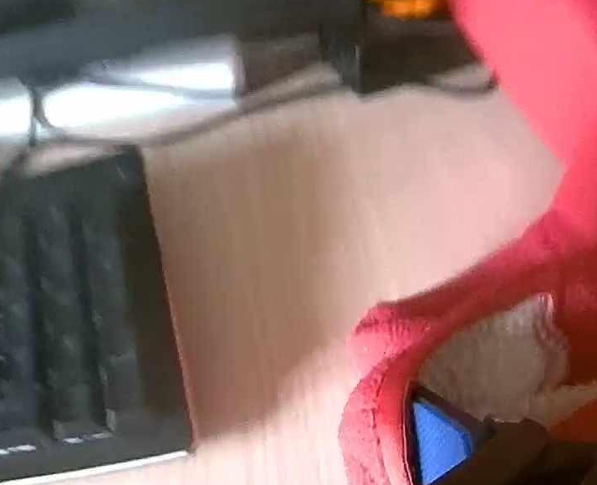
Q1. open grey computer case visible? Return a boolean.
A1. False

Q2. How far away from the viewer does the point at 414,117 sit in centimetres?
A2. 32.6 cm.

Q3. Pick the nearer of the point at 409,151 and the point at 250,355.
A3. The point at 250,355.

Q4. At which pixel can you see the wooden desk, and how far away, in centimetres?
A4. 271,262, 27.0 cm

